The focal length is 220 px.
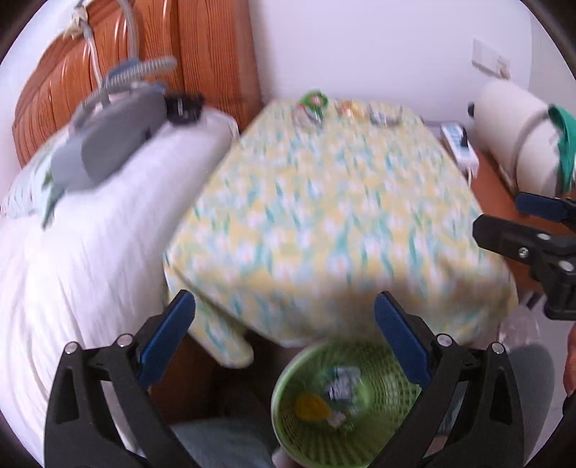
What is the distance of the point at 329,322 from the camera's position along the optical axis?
239mm

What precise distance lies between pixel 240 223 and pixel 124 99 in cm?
33.1

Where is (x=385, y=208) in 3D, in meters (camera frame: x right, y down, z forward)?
(0.112, -0.029, 0.228)

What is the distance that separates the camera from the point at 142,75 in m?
0.186

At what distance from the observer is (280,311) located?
0.237 m

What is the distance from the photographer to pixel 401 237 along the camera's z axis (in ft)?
0.658

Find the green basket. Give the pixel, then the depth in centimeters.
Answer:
[346, 407], 41.1 centimeters

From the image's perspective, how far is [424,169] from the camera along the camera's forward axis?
274mm

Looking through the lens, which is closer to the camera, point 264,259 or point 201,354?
point 264,259

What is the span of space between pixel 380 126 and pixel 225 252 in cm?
37.7

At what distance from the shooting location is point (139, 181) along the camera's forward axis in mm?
230

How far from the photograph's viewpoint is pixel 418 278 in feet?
0.569

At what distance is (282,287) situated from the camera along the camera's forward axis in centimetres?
19.9

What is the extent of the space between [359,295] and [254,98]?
0.517 m

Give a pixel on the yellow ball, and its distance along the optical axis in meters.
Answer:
(311,406), 0.393 meters

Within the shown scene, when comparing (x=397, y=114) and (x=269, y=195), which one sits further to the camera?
(x=397, y=114)

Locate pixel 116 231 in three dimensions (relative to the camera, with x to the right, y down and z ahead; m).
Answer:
(-0.180, -0.004, 0.188)

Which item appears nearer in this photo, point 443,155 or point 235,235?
point 235,235

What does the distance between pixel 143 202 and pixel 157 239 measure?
4.9cm
